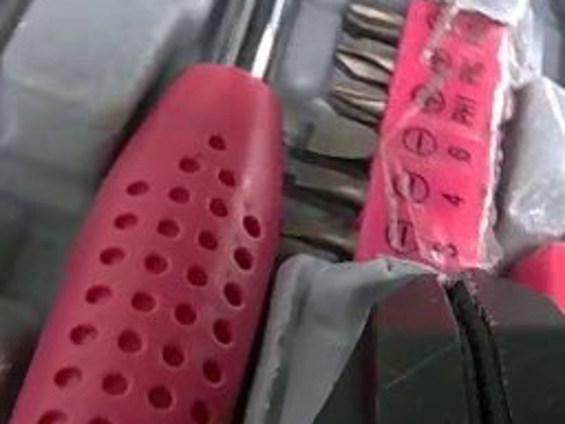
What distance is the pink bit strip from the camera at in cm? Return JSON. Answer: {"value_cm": 12.0}
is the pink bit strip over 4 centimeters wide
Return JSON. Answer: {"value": false}
